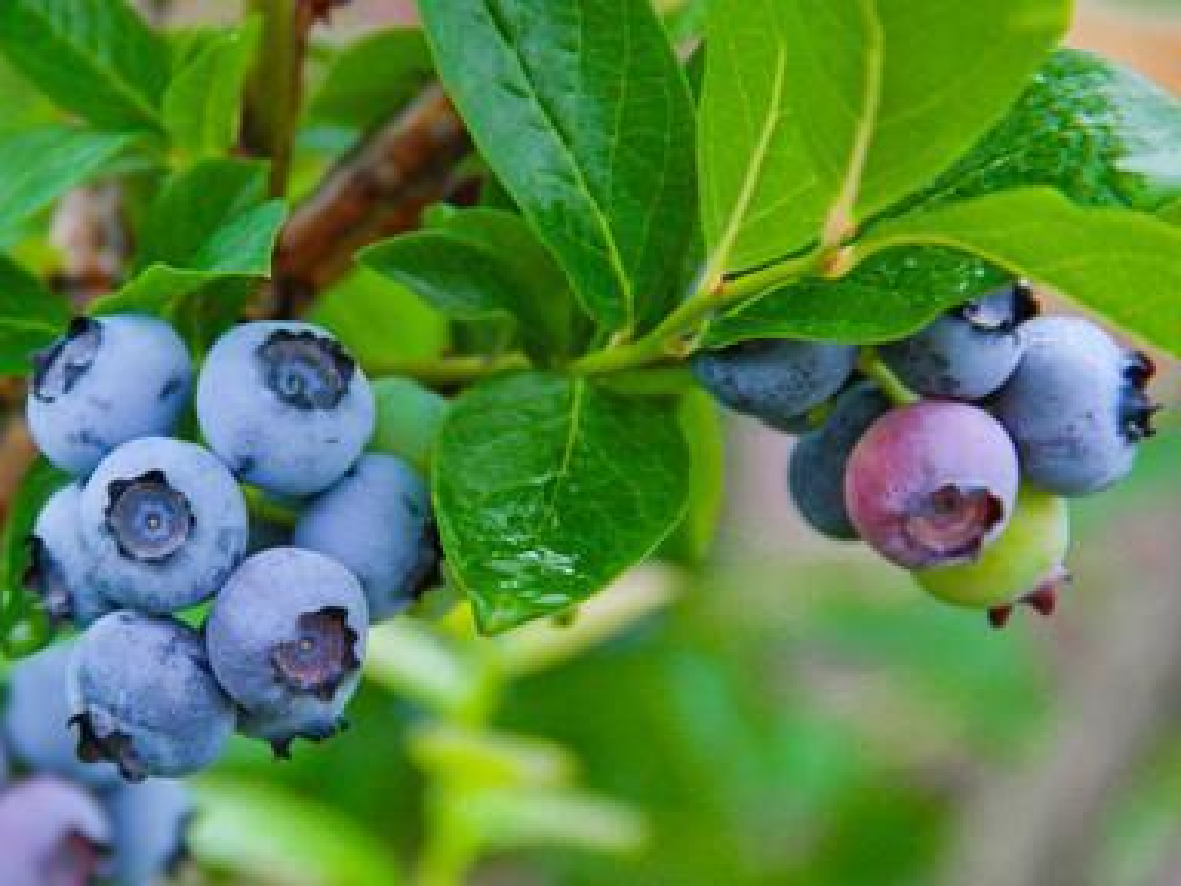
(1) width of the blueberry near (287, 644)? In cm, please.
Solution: 1.6 centimeters
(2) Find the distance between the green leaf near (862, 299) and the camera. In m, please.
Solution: 0.254 meters
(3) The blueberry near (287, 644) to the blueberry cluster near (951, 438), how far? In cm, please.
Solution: 5.8 centimeters
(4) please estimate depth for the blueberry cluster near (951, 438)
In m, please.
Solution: 0.259 meters
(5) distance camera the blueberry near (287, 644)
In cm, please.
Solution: 24.6 centimeters
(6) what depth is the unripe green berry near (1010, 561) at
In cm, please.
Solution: 27.0 centimeters
